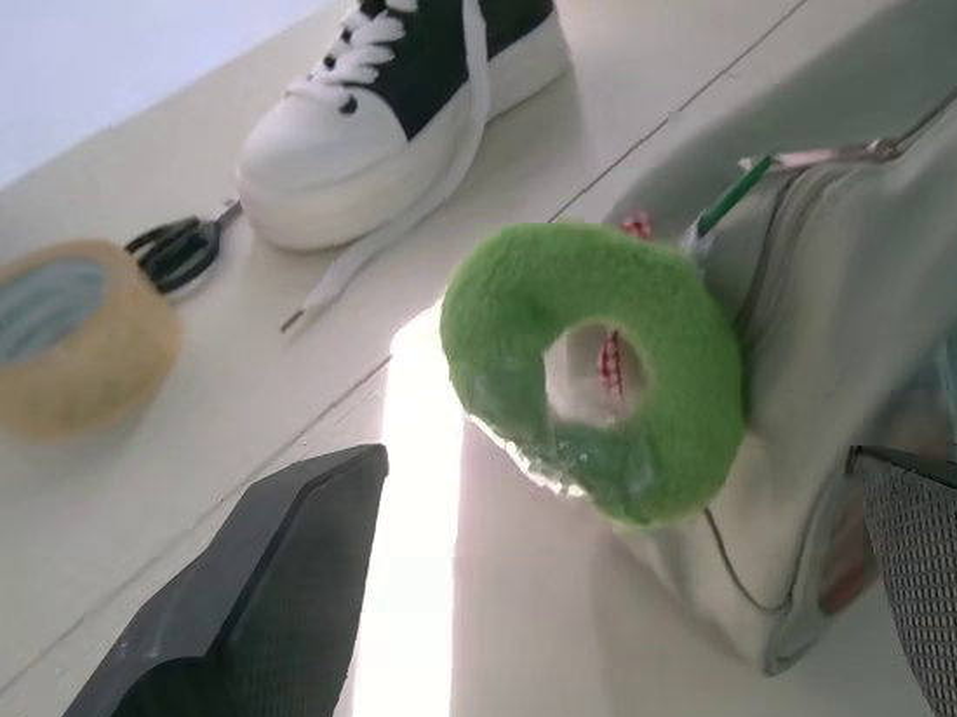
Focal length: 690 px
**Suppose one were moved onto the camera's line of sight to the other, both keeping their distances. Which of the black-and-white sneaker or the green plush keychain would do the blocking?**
the green plush keychain

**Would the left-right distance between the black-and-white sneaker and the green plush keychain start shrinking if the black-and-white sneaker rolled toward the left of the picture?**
no

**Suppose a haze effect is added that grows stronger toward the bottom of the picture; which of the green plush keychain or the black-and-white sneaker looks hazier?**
the green plush keychain

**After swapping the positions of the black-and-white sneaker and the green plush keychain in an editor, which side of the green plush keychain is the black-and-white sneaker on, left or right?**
right

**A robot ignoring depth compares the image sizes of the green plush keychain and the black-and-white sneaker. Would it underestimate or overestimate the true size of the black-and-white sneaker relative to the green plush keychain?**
underestimate

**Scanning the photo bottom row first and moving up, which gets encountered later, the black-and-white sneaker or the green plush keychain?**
the black-and-white sneaker

